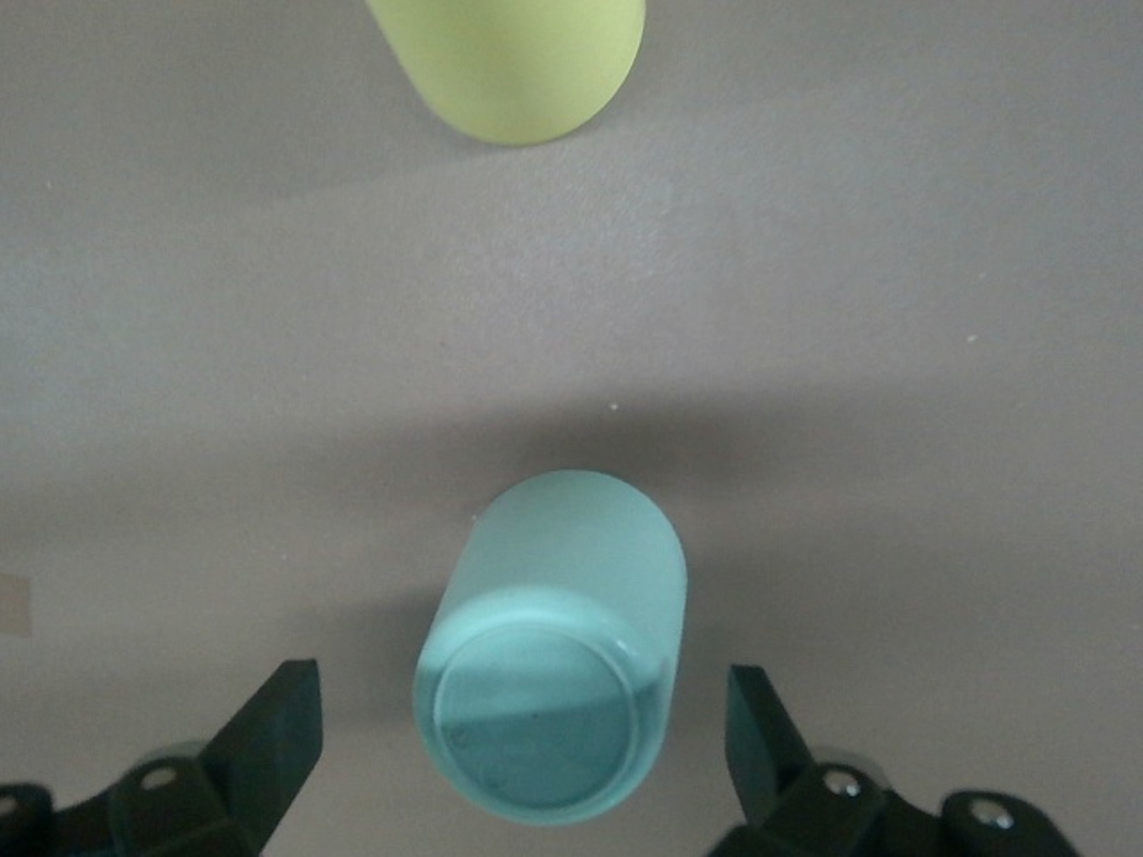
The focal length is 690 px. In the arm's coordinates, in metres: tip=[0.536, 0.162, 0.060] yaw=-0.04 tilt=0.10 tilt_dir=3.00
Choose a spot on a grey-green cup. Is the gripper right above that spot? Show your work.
Grey-green cup: at (556, 643)
Spot straight below the gripper: (530, 682)
Gap right in the image ≈ 0.009 m
Gap up in the image ≈ 0.019 m
Image right, in the arm's axes = (cos(yaw), sin(yaw)) = (cos(-0.04), sin(-0.04)) = (0.999, -0.040)
Image up, in the arm's axes = (-sin(yaw), cos(yaw)) = (0.040, 0.999)
Move = gap right · image right + gap up · image up = 0.009 · (0.999, -0.040) + 0.019 · (0.040, 0.999) = (0.010, 0.019) m
Goal = tip + move = (0.536, 0.162) + (0.010, 0.019) = (0.546, 0.181) m
Distance to move = √(0.010² + 0.019²) = 0.021 m
Lined up (within 0.02 m)? 0.021 ≥ 0.02, so no
